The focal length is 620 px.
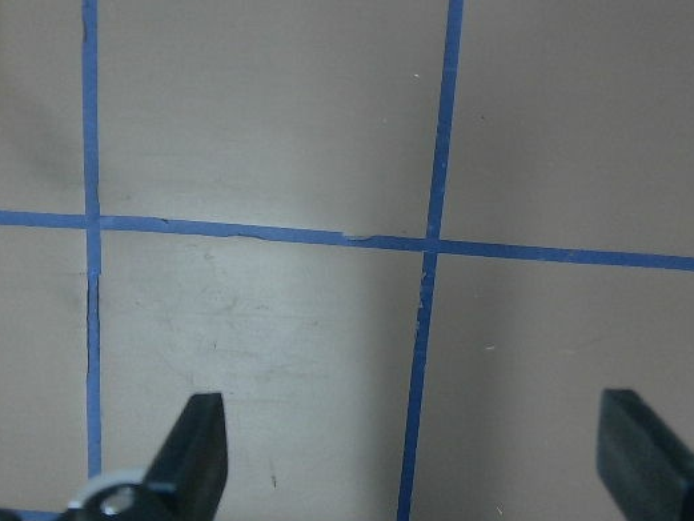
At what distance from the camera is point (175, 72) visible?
1.389ft

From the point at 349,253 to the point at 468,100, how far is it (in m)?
0.135

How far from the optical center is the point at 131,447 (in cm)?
46.7

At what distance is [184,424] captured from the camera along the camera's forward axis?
122 mm

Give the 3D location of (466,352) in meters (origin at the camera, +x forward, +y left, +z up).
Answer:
(0.454, -0.088, -0.068)

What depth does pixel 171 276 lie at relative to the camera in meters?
0.446

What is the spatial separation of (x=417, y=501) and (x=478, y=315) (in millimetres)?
153

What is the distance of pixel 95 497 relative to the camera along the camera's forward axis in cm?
9.6

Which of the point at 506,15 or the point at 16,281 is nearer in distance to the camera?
the point at 506,15

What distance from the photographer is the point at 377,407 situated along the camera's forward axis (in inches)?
18.16

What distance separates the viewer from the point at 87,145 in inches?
16.98

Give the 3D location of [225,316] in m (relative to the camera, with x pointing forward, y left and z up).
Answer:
(0.451, 0.088, -0.041)

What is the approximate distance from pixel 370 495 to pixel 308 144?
267mm

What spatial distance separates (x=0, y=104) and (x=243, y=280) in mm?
204

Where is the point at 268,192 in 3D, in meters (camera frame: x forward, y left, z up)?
(0.436, 0.055, 0.048)

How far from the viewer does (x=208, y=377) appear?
45.8 cm

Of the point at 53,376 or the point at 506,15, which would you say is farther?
the point at 53,376

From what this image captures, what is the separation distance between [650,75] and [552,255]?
0.141 m

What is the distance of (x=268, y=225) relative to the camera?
440 mm

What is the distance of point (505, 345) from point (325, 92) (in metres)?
0.223

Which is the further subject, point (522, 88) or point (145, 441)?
point (145, 441)
